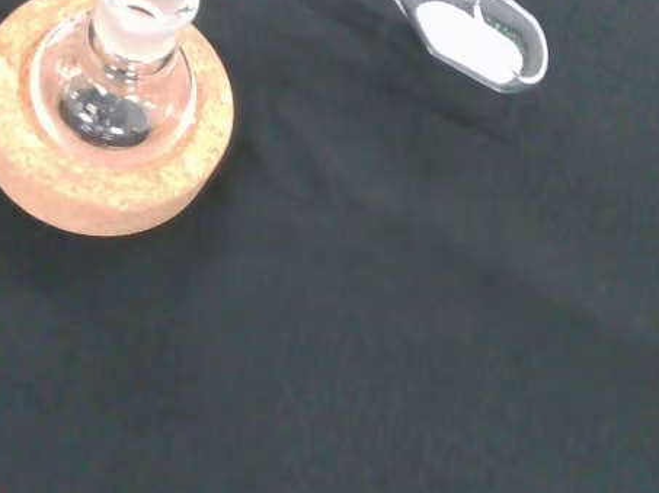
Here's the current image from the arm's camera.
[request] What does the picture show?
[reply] A glass flask sits on a round cork ring at the upper left, and a small clear or grey dish holding something white is at the upper right, both on a dark surface.
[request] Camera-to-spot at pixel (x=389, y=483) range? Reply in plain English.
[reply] Looks like 31.3 cm.
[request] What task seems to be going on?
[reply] It looks like a chemistry lab task, perhaps adding a white substance to a flask.
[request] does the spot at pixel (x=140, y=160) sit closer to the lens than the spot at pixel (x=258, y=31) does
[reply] Yes.
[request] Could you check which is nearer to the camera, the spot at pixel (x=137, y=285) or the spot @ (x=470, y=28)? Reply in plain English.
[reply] That's the spot at pixel (x=137, y=285).
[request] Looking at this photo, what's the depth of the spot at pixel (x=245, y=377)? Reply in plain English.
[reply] 30.4 cm from the camera.
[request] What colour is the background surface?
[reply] The surface is dark grey, nearly black.
